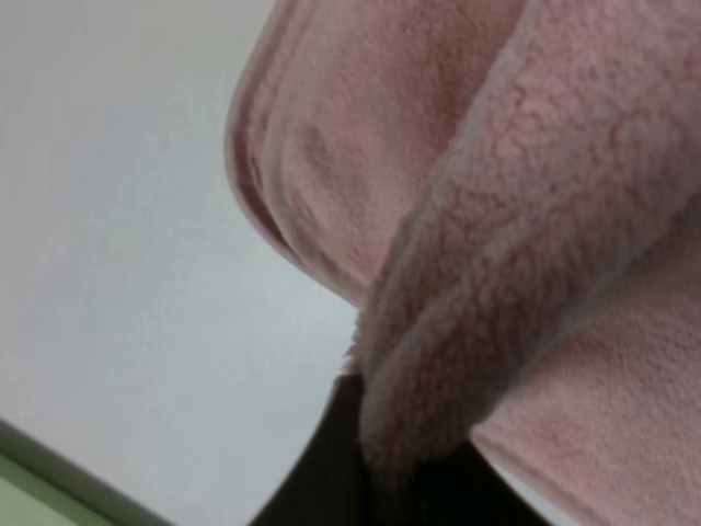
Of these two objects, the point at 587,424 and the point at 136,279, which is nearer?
the point at 587,424

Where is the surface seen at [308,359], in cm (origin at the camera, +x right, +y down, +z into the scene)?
(-1.3, 3.1, 20.9)

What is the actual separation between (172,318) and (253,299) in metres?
0.031

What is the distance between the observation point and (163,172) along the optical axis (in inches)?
7.93

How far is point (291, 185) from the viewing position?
7.39 inches

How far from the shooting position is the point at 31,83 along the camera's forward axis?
0.204 m

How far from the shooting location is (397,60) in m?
0.169

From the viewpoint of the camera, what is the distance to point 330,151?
0.597 ft

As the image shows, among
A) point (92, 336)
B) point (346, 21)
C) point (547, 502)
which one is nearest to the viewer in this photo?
point (346, 21)

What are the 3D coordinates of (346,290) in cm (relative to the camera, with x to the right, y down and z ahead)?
(-0.1, 0.9, 19.6)

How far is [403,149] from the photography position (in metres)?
0.176

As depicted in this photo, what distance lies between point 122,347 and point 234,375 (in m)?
0.042

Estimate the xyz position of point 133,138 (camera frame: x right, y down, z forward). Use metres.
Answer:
(-0.065, -0.037, 0.201)

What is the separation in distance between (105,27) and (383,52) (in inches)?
3.23

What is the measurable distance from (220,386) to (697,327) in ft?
0.470

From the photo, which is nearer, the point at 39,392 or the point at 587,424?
the point at 587,424

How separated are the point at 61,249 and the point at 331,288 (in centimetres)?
9.4

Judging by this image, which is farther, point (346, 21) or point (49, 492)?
point (49, 492)

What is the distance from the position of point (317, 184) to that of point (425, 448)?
0.108m

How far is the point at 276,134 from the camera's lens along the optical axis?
18.5 centimetres

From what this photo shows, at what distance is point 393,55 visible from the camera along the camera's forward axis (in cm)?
16.9

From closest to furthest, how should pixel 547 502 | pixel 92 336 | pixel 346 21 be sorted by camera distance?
pixel 346 21
pixel 547 502
pixel 92 336

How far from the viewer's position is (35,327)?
0.237 metres
